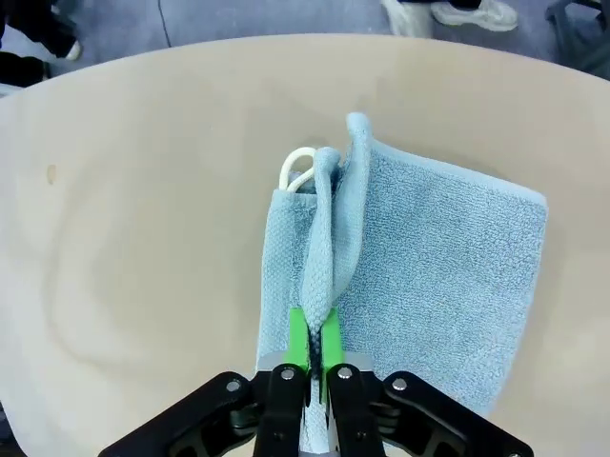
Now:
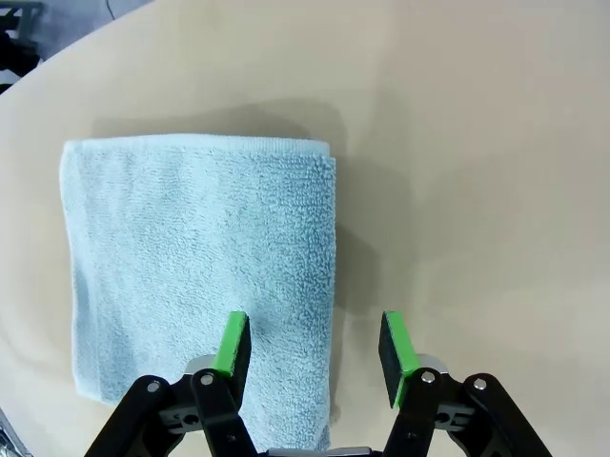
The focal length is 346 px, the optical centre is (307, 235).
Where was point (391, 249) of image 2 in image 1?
[551, 275]
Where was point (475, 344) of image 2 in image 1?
[581, 346]
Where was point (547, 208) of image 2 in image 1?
out of view
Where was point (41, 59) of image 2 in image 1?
[78, 42]
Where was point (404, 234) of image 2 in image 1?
[561, 265]
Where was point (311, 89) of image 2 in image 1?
[524, 153]
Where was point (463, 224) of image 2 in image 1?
[591, 262]
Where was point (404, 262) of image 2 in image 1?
[557, 284]
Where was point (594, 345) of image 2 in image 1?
out of view
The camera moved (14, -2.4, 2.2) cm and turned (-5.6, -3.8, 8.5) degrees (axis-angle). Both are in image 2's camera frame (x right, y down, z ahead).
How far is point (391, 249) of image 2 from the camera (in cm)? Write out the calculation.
Same point in image 1: (551, 275)
Lens distortion: too large to triangulate
Depth by eye: about 15.9 cm
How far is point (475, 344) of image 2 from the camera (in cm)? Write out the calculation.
Same point in image 1: (581, 346)
Lens distortion: too large to triangulate
Depth by eye: about 16.0 cm
